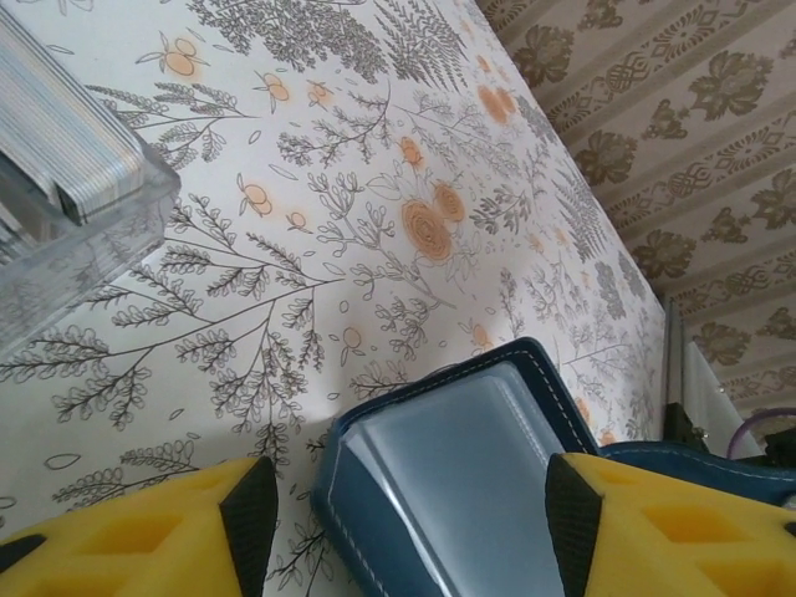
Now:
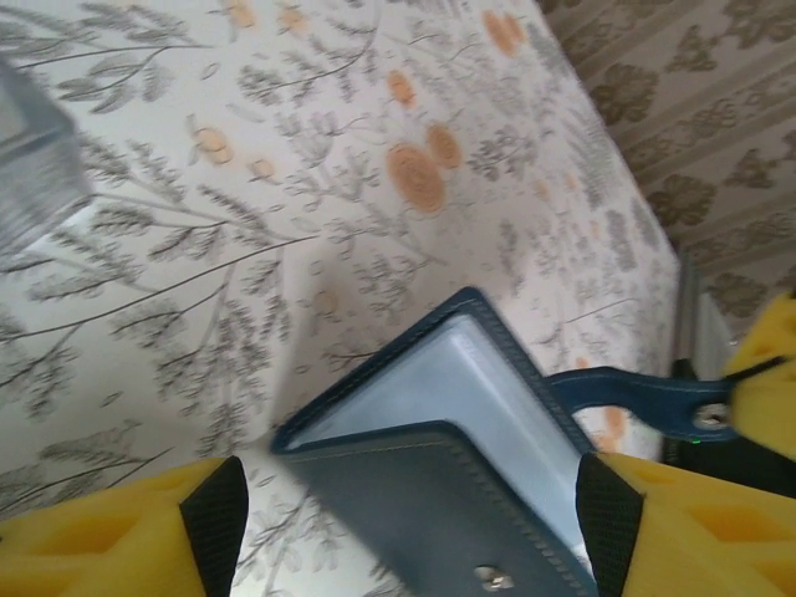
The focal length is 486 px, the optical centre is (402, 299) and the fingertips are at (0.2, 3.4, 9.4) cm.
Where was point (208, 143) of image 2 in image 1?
[254, 197]
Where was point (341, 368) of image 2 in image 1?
[367, 396]
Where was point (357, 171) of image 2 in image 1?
[376, 223]
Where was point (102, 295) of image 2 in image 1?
[170, 323]
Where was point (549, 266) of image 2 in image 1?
[545, 312]
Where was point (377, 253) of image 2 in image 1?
[395, 295]
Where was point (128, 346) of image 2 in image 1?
[191, 368]
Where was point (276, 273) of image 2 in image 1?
[310, 309]
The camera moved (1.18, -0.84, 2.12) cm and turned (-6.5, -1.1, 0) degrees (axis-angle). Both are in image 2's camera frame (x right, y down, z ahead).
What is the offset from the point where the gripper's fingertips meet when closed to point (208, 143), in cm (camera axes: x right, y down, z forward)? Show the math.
In image 1: (254, 197)
Lens distortion: small
Corrected for the turn = (254, 197) rotated by (6.5, 1.1, 0) degrees = (260, 139)
Parallax in x = 260 − 208 = 52 px
Pixels from centre = 260 − 402 = -142 px
Depth = (focal length × move right − pixels from centre × move ahead) ÷ parallax = (486 × 1.18 − (-142) × 2.12) ÷ 52 = (573.48 − (-301.04)) ÷ 52 = 874.52 ÷ 52 = 16.8 cm
Right of the camera = (x − centre x) × depth ÷ focal length = (208 − 402) × 16.8 ÷ 486 = -6.7 cm
Down from the camera = (y − centre y) × depth ÷ focal length = (143 − 299) × 16.8 ÷ 486 = -5.4 cm
From the fingertips = (right, down, depth) − fingertips = (-6.7, -5.4, 16.8) − (0.2, 3.4, 9.4) = (-6.9, -8.8, 7.4) cm
Would the fingertips close on that exact spot? no
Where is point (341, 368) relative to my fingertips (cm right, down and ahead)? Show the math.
In image 1: (367, 396)
Lens distortion: small
Corrected for the turn = (367, 396) rotated by (6.5, 1.1, 0) degrees = (377, 340)
Parallax in x = 377 − 341 = 36 px
Pixels from centre = 377 − 402 = -25 px
Depth = (focal length × move right − pixels from centre × move ahead) ÷ parallax = (486 × 1.18 − (-25) × 2.12) ÷ 36 = (573.48 − (-53)) ÷ 36 = 626.48 ÷ 36 = 17.4 cm
Right of the camera = (x − centre x) × depth ÷ focal length = (341 − 402) × 17.4 ÷ 486 = -2.2 cm
Down from the camera = (y − centre y) × depth ÷ focal length = (368 − 299) × 17.4 ÷ 486 = 2.5 cm
From the fingertips = (right, down, depth) − fingertips = (-2.2, 2.5, 17.4) − (0.2, 3.4, 9.4) = (-2.4, -0.9, 8.0) cm
Would the fingertips close on that exact spot? no
